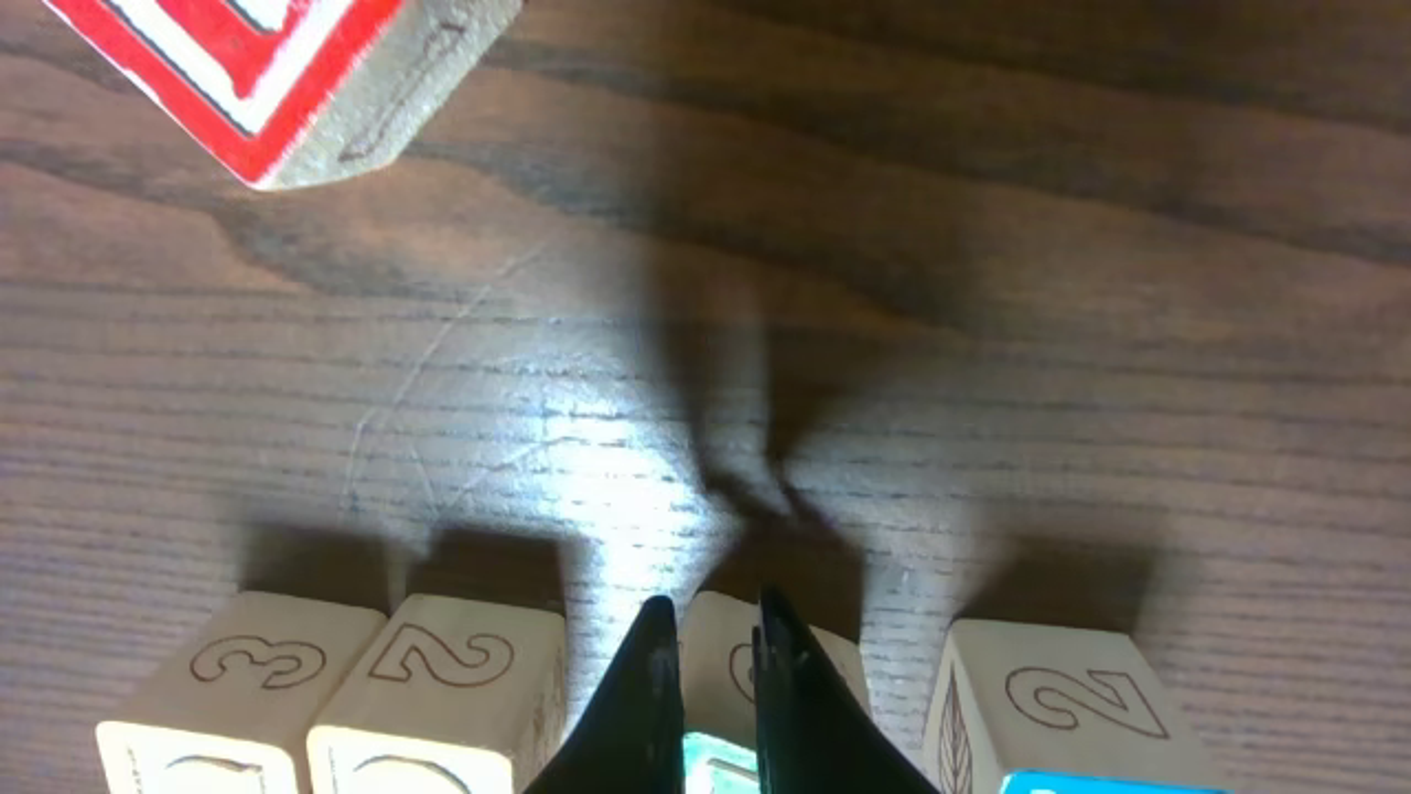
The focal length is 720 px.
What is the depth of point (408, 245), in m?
0.104
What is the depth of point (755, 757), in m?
0.090
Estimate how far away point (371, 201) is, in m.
0.102
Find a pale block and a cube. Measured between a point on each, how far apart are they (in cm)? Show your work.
Pale block: at (444, 715), depth ≈ 10.3 cm
Cube: at (1054, 717), depth ≈ 9.9 cm
Offset in the image plane ≈ 8.7 cm
Depth offset = 10.3 - 9.9 = 0.4 cm
Straight-line distance = √(offset in the image plane² + depth offset²) = √(8.7² + 0.4²) = 8.7 cm
